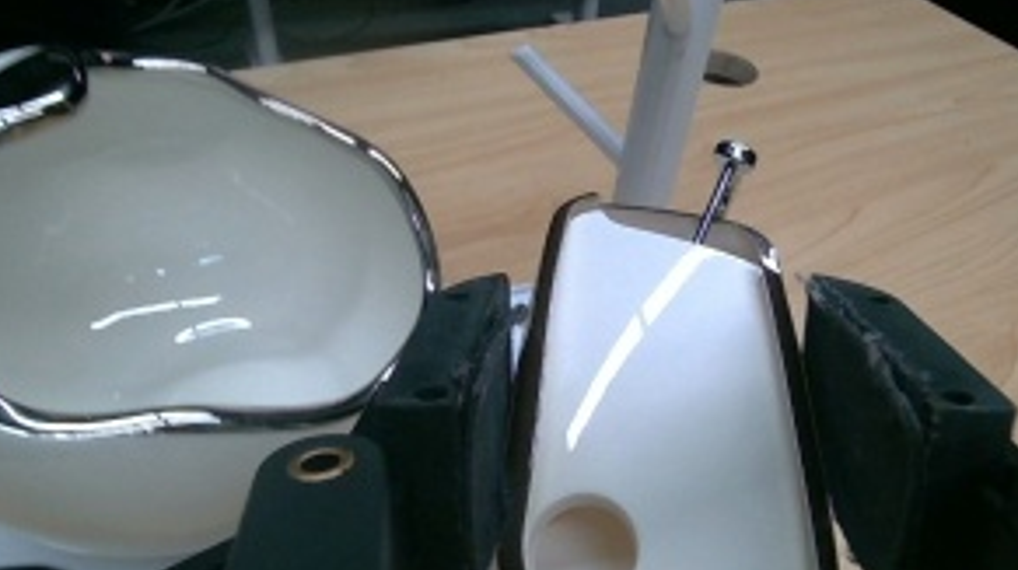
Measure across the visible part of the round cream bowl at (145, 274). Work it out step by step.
Actual size ≈ 12.9 cm
Edge pixels: (5, 522), (227, 78)
Size in the image = √((227 - 5)² + (522 - 78)²) = 496 px
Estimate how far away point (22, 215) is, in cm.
20.5
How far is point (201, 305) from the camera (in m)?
0.239
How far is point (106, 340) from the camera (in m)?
0.223
